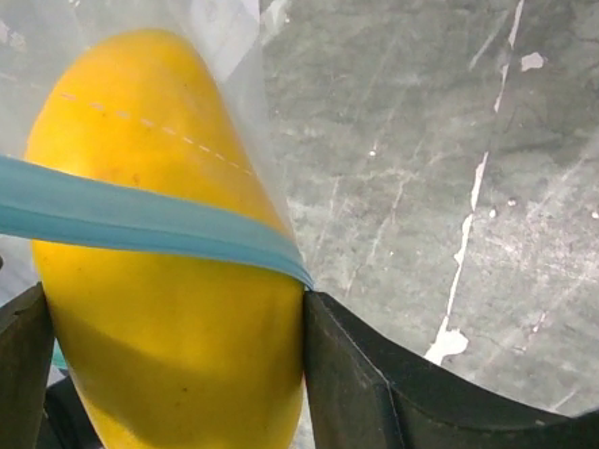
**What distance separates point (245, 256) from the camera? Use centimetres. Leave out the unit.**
12.1

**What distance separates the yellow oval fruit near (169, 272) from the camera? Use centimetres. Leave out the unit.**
11.5

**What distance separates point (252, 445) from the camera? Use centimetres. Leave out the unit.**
13.2

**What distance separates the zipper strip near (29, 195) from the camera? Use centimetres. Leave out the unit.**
9.6

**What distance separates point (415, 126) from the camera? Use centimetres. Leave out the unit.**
26.4

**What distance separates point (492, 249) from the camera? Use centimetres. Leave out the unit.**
25.9

